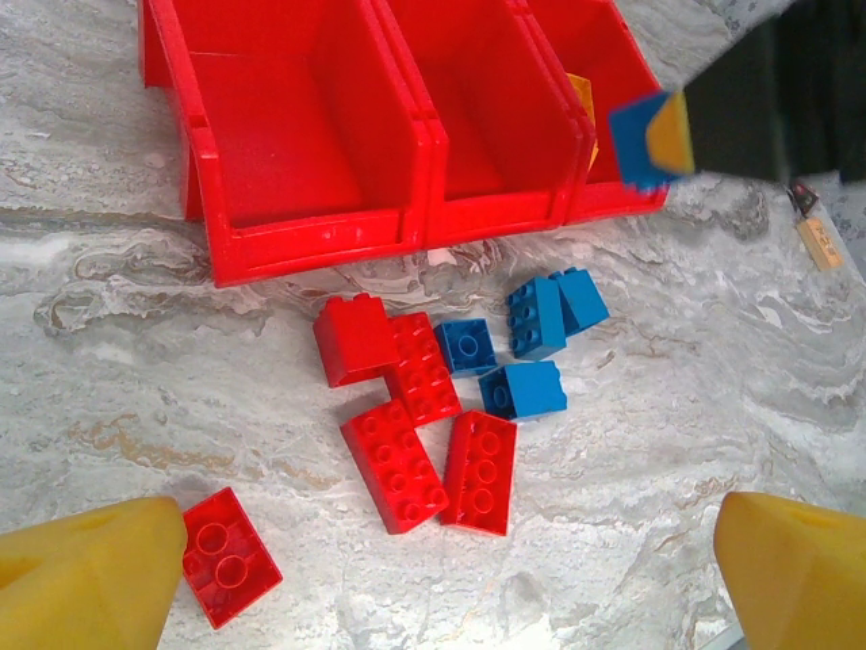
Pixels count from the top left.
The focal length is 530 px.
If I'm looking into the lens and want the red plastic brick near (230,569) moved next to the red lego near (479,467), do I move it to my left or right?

left

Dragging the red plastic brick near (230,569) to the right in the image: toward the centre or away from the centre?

toward the centre

